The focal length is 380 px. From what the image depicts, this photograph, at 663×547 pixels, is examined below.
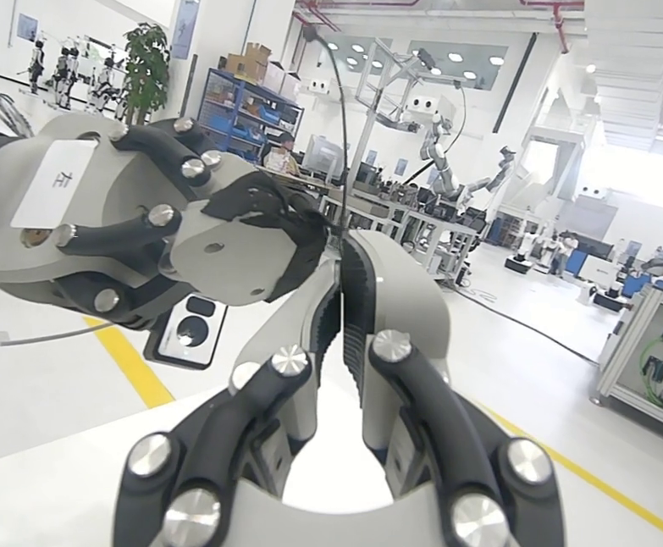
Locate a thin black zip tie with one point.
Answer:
(345, 162)

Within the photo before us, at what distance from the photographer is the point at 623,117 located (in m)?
5.398

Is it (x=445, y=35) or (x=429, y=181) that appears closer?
(x=429, y=181)

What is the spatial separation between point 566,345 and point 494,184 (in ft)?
6.606

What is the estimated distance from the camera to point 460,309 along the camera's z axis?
12.222ft

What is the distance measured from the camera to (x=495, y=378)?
2.442 m

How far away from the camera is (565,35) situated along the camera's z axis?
4.908m

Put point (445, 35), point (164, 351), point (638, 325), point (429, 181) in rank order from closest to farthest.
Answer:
point (164, 351)
point (638, 325)
point (429, 181)
point (445, 35)

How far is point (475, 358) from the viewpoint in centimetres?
267.1

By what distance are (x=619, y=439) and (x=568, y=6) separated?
197.96 inches

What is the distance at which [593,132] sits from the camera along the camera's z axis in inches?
223.08

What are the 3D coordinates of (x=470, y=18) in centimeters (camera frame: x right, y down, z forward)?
(224.3, -412.2, 580.5)

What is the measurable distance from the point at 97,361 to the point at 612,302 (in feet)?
19.690

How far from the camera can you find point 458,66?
239.77 inches

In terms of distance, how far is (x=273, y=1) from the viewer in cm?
436.4

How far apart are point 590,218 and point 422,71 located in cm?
340.7

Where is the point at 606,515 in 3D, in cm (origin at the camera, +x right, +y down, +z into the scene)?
(111.3, 96.9, 155.2)

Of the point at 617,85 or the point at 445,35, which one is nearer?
the point at 617,85
